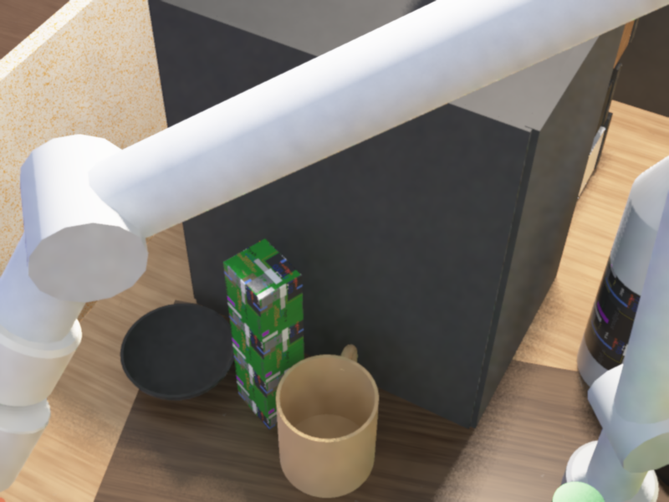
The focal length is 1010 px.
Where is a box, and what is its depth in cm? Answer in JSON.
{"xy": [263, 324], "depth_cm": 82.1}
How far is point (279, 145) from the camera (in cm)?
48.8
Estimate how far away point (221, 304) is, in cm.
102.0
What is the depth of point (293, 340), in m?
0.869
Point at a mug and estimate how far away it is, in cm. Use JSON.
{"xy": [327, 412], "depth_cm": 94.9}
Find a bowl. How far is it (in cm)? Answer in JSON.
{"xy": [177, 351], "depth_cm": 99.7}
